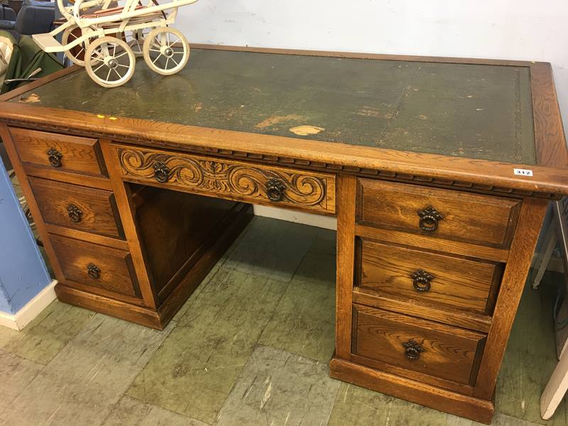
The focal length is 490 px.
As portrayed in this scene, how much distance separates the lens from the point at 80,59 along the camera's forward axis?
6.22 ft

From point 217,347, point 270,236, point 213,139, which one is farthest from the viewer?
point 270,236

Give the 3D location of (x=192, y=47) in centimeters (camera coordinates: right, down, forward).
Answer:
(-34, -61, 180)

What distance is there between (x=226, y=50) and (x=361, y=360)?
3.81 feet

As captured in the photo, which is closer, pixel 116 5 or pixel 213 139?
pixel 213 139

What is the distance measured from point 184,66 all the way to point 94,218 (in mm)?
570

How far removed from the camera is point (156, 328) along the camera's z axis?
1.68m

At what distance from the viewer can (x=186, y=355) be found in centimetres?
158

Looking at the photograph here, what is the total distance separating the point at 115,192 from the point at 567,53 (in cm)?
140

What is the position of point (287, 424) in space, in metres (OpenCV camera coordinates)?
(0.01, 0.59, 1.36)

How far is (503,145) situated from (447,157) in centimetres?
15

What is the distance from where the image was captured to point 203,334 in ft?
5.43

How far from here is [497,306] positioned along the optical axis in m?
1.14

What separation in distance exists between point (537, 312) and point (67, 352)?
1.59 metres

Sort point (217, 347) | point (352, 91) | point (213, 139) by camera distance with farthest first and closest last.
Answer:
point (217, 347) > point (352, 91) > point (213, 139)

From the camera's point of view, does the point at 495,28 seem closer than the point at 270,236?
Yes

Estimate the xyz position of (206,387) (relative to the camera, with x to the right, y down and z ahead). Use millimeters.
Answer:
(-235, 527, 1475)

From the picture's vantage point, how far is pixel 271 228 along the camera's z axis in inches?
85.6

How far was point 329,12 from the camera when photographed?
1649 mm

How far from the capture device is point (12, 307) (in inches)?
65.9

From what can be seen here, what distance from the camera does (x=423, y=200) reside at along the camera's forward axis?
3.47 feet

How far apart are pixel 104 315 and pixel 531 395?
1.41 metres

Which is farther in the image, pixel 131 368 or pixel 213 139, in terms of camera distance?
pixel 131 368
